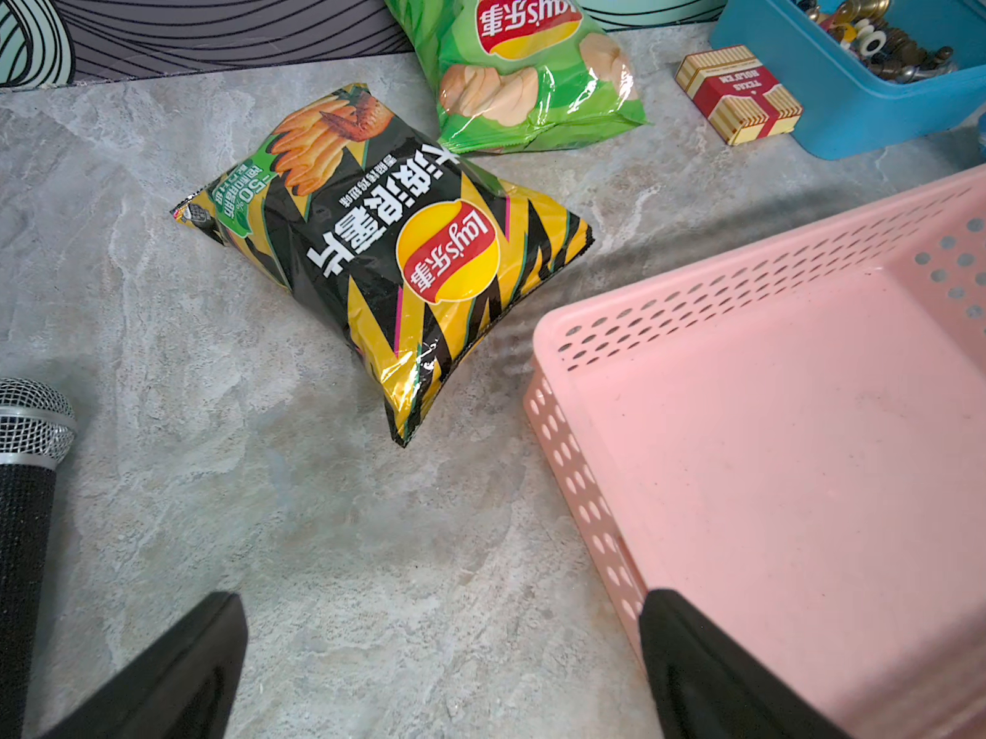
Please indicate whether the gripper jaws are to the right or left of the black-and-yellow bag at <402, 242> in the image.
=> right
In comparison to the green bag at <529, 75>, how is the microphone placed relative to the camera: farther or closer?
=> closer
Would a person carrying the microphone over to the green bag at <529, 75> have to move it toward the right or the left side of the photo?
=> right
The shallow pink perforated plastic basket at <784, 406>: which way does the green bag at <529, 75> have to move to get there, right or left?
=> right
